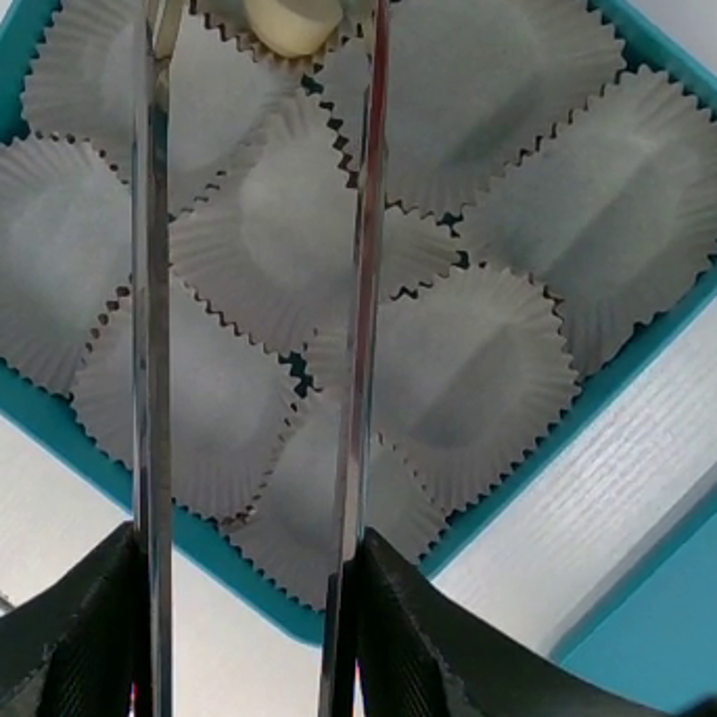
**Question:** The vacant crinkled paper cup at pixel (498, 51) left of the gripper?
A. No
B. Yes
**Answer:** A

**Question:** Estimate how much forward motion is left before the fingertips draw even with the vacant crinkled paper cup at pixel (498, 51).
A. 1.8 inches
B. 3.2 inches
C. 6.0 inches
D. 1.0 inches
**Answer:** C

